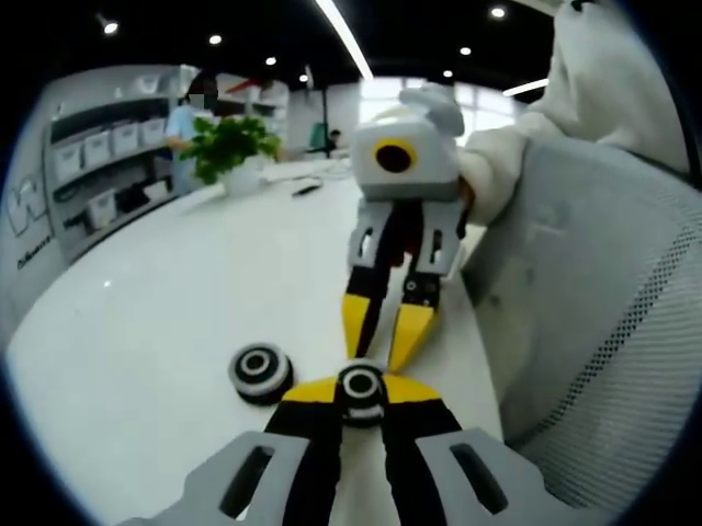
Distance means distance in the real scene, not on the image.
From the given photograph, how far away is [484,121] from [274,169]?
461.7cm

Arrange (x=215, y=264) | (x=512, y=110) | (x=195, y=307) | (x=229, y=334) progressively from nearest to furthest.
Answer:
(x=229, y=334) → (x=195, y=307) → (x=215, y=264) → (x=512, y=110)

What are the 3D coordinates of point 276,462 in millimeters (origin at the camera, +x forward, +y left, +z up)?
(43, 21, -51)

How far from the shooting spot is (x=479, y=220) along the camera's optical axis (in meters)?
0.214

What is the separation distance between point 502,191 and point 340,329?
21.1 centimetres

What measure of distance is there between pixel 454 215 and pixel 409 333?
8.7 centimetres

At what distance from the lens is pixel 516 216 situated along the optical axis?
0.667 ft

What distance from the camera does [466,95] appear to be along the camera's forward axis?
3444mm

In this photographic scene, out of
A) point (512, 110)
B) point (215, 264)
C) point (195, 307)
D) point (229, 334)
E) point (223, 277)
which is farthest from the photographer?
point (512, 110)

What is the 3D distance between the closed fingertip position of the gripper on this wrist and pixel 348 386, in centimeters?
1.0

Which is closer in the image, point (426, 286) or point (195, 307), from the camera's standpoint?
point (426, 286)

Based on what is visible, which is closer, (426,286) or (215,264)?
(426,286)

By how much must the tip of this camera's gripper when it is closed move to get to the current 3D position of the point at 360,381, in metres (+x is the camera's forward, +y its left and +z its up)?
(0.005, 0.002, -0.005)

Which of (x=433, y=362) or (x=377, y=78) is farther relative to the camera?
(x=377, y=78)

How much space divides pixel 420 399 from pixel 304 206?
19.12 inches

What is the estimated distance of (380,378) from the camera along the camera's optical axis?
11.6 centimetres

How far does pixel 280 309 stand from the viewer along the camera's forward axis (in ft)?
0.671

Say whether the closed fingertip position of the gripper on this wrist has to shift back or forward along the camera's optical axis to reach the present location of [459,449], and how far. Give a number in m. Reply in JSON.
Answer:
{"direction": "back", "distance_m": 0.067}

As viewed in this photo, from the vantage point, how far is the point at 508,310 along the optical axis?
18.4 cm

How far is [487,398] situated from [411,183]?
0.154 meters

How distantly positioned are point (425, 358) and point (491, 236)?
16.5 cm

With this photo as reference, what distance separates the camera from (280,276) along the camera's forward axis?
0.253 m

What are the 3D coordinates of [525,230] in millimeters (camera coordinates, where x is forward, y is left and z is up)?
(188, -171, 39)

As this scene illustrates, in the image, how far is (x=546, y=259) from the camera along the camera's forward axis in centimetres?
15.5

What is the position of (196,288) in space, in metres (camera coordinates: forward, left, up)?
(0.234, 0.193, -0.023)

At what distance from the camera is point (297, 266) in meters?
0.270

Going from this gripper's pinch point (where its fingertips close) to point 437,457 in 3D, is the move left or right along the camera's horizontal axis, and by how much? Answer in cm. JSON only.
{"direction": "right", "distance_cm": 1.8}
